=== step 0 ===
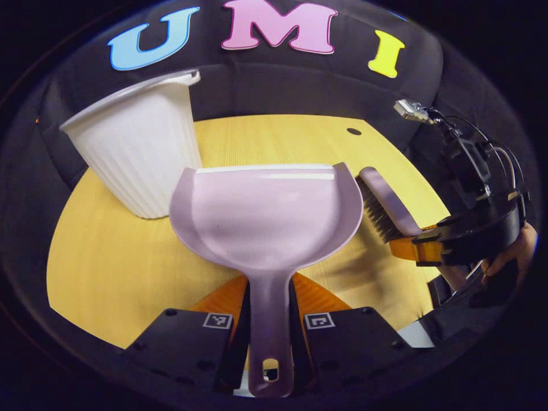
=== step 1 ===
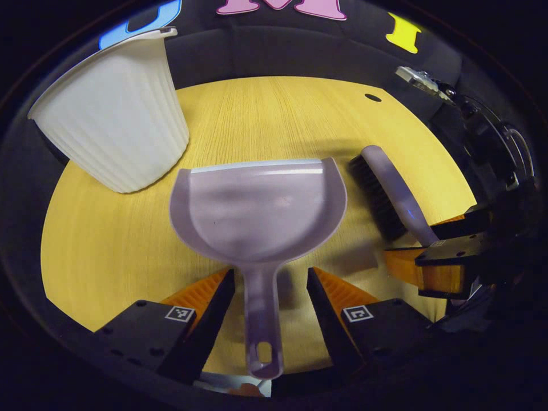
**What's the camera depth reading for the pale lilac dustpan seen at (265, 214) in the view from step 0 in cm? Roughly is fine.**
It's 17 centimeters away.

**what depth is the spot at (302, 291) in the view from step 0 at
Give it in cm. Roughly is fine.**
Roughly 11 centimeters from the viewpoint.

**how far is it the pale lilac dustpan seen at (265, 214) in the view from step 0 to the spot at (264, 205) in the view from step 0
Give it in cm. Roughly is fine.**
I'd say 1 centimeter.

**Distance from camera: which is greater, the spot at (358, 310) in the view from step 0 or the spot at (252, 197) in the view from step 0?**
The spot at (252, 197) in the view from step 0 is farther.

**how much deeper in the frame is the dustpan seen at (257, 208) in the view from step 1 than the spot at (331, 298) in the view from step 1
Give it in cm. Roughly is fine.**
About 9 centimeters.

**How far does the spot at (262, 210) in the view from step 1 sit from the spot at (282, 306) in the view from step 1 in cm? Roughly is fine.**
approx 10 centimeters

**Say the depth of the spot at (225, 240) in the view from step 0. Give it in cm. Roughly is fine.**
Estimated at 16 centimeters.

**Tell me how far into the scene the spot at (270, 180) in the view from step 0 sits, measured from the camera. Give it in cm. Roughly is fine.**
Around 18 centimeters.

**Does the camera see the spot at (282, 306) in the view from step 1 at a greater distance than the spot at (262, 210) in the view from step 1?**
no

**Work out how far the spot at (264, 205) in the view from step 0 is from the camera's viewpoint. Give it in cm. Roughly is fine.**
The depth is 17 centimeters.

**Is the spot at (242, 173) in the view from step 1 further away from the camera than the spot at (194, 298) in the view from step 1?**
yes

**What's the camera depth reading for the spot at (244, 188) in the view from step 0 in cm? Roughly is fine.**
I'd estimate 18 centimeters.

